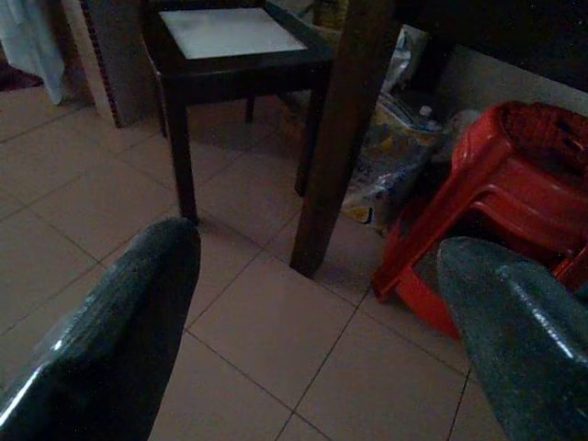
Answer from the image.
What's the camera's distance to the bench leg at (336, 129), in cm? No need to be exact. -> The bench leg at (336, 129) lies at roughly 59 centimetres from the camera.
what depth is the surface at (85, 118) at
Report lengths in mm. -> The camera is separated from the surface at (85, 118) by 1145 millimetres.
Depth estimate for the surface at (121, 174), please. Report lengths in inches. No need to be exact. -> The estimated depth of the surface at (121, 174) from the camera is 40 inches.
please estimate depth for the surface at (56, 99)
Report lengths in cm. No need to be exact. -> The depth of the surface at (56, 99) is 115 centimetres.
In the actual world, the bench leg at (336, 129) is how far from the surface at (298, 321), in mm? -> distance from the bench leg at (336, 129) to the surface at (298, 321) is roughly 443 millimetres
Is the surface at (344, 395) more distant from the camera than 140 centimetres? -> no
